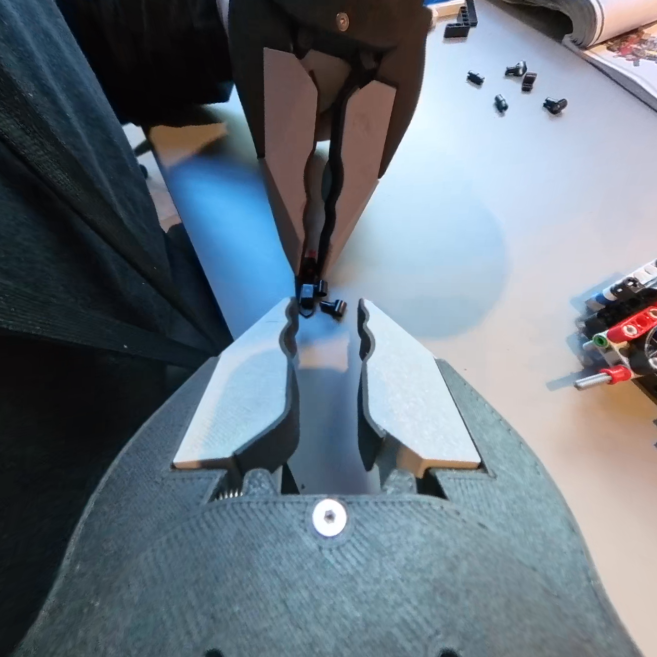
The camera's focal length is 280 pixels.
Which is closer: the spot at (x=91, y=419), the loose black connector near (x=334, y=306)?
The spot at (x=91, y=419).
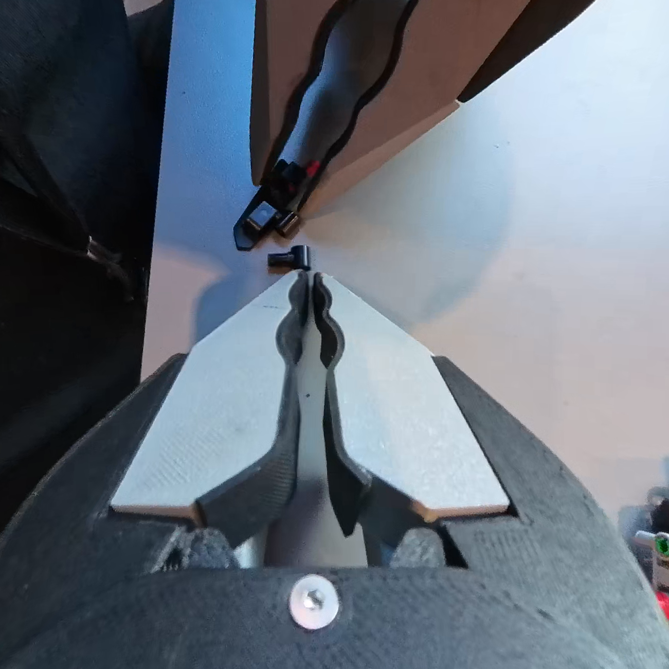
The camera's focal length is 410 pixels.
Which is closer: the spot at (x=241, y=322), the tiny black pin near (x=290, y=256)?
The spot at (x=241, y=322).
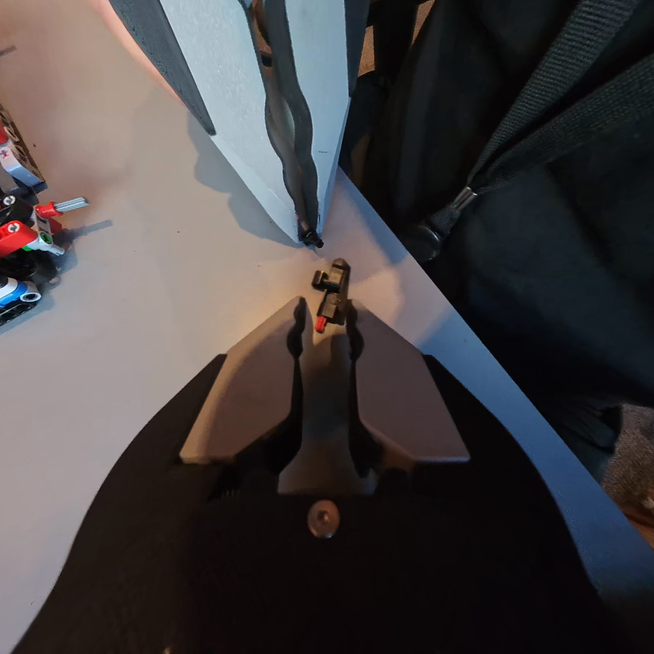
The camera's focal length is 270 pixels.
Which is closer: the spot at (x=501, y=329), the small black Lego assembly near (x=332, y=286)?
The small black Lego assembly near (x=332, y=286).
